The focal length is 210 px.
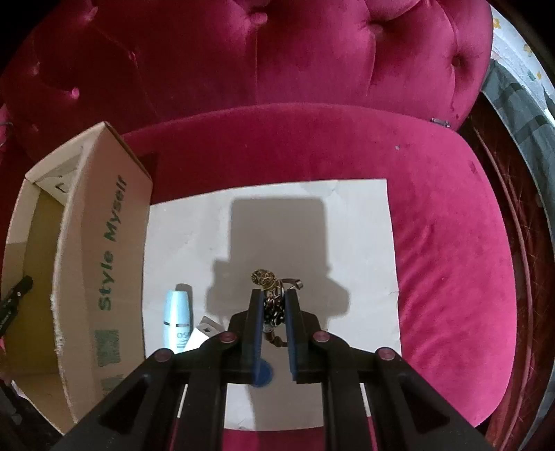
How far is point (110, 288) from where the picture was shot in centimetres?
14.2

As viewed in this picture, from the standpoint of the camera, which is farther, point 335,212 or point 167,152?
point 167,152

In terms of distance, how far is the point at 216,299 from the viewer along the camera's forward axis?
0.190m

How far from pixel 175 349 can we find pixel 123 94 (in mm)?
381

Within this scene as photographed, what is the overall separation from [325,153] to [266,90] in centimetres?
14.8

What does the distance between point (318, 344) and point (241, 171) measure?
0.205 meters

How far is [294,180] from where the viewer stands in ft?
0.738

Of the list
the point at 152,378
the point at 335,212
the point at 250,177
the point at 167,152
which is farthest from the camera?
the point at 167,152

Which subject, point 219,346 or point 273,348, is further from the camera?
point 273,348

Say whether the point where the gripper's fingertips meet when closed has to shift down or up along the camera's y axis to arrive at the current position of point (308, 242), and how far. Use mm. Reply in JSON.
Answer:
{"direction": "up", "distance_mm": 34}

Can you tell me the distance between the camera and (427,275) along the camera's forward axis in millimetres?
188

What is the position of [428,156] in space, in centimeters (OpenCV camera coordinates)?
(22.9, -12.2, 23.6)

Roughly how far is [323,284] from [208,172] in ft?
0.579

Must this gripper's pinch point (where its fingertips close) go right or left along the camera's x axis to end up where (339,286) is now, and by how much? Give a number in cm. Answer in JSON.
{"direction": "right", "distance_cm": 5.9}

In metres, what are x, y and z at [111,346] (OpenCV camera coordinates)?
(-0.139, 0.091, 0.126)

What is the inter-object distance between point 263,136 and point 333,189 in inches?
4.56

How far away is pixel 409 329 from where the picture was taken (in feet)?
0.568

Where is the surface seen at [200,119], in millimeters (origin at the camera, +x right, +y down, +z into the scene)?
(-113, -184, 278)

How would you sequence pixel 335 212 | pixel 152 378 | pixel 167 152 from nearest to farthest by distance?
pixel 152 378 → pixel 335 212 → pixel 167 152

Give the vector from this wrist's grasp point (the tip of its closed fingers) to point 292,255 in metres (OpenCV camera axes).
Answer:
(0.017, -0.022, 0.068)

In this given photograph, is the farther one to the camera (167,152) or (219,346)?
(167,152)

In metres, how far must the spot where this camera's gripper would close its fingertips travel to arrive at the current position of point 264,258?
0.072

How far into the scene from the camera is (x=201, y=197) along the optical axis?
0.716 feet

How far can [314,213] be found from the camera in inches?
8.09

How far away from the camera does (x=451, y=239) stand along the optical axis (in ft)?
0.648

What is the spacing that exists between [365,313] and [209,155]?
24.9 centimetres

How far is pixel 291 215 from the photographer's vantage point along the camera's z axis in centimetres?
20.7
